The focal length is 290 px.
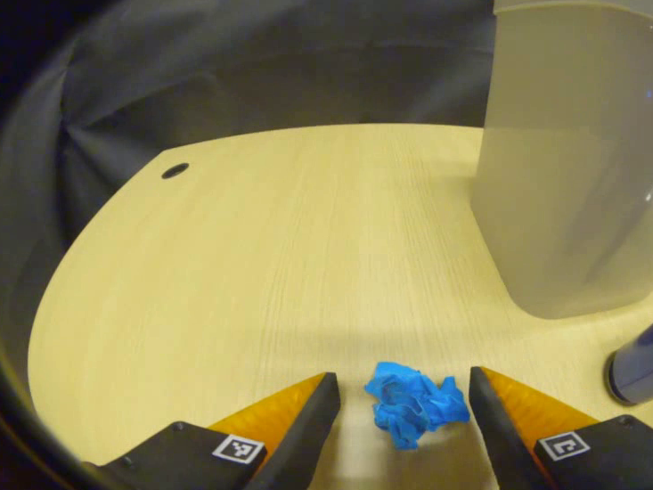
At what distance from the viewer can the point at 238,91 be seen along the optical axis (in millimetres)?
510

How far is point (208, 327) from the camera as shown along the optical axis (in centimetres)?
20.9

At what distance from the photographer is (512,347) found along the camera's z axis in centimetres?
15.5

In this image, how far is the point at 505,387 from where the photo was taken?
9.5 centimetres

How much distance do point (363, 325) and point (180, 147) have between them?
649 mm

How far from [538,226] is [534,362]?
0.356 feet

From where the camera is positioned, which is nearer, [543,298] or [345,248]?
[543,298]

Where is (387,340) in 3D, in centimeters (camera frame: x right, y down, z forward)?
(3.9, 7.4, 18.0)

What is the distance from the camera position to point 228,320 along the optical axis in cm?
21.2

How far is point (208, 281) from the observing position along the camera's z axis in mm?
248

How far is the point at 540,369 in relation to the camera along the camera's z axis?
0.136 m

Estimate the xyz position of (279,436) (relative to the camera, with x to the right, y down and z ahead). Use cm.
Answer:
(-2.3, 7.8, 8.2)

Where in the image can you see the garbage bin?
(598,175)

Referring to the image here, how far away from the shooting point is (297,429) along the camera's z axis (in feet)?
0.290

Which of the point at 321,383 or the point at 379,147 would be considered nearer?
the point at 321,383

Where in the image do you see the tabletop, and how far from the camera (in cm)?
(258, 264), 25.6 cm

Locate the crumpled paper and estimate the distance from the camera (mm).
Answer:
(414, 406), 118 mm

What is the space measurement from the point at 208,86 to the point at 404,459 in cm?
72.6

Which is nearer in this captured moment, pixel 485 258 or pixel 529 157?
pixel 529 157

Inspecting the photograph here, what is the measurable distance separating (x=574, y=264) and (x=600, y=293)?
57 millimetres
